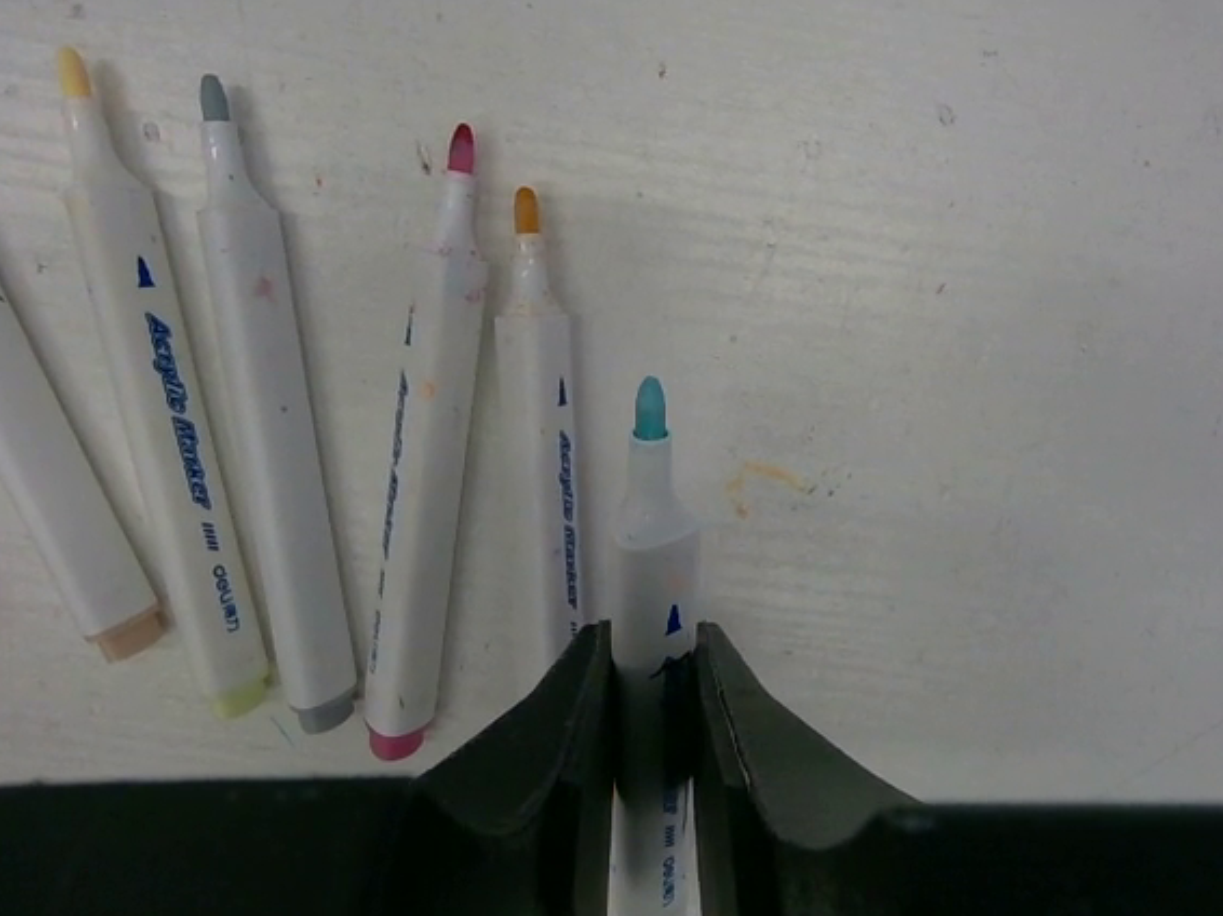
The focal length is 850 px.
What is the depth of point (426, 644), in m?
0.15
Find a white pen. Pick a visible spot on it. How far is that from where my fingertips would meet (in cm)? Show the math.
Where the fingertips would meet: pixel (650, 608), depth ≈ 14.9 cm
White pen: pixel (240, 227), depth ≈ 13.4 cm
Ahead = object depth - fingertip depth = 13.4 - 14.9 = -1.5 cm
Right of the fingertips ≈ -6.5 cm
Down from the fingertips ≈ -6.2 cm
Distance = √(ahead² + right² + down²) = √((-1.5)² + (-6.5)² + (-6.2)²) = 9.1 cm
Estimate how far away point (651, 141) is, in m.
0.14
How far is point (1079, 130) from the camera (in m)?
0.15
